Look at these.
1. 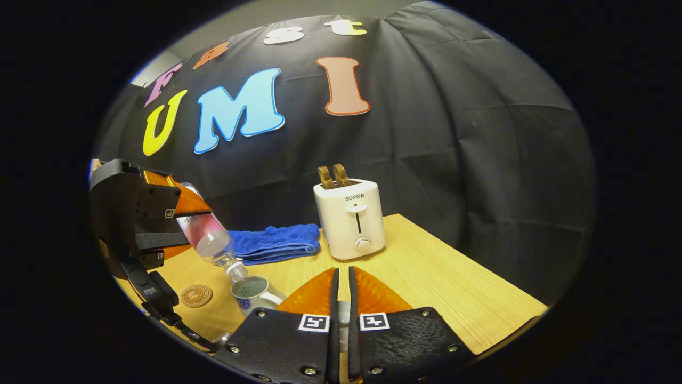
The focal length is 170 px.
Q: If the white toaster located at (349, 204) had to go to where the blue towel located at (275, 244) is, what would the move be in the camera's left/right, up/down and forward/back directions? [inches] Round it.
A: left by 7, down by 5, forward by 3
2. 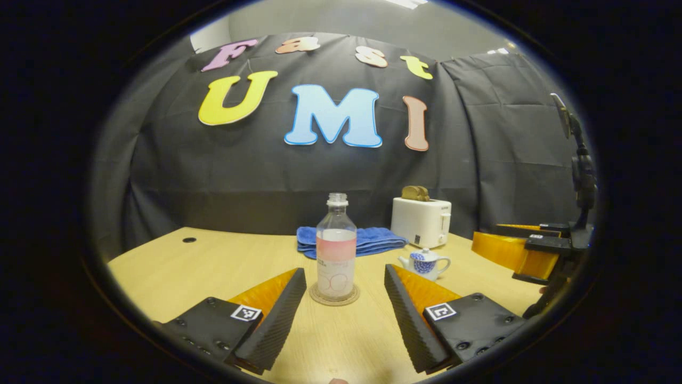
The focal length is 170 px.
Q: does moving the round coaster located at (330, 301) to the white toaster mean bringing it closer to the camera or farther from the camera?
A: farther
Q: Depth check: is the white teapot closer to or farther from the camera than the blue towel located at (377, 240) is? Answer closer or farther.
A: closer
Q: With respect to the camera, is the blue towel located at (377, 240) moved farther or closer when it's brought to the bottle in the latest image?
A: closer
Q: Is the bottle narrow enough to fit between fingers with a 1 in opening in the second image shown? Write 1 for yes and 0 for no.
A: 0
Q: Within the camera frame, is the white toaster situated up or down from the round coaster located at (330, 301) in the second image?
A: up
